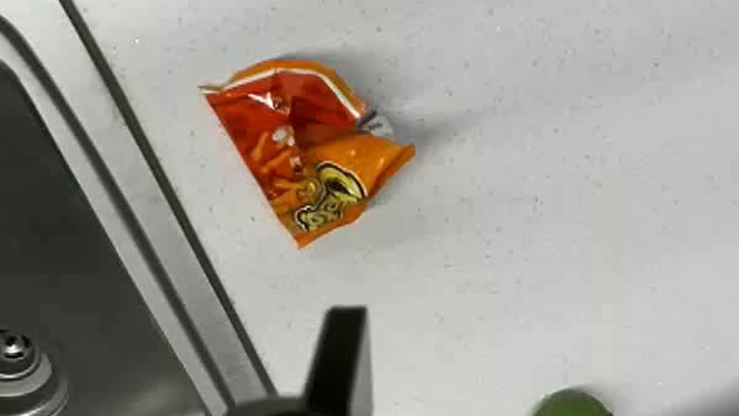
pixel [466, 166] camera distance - 60.2 cm.
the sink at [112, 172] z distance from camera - 56.7 cm.
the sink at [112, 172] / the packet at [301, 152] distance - 12.1 cm.
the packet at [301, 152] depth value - 53.7 cm.
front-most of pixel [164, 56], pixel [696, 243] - Pixel [164, 56].
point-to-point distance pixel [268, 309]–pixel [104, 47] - 20.2 cm.
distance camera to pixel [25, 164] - 69.0 cm.
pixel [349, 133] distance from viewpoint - 53.4 cm.
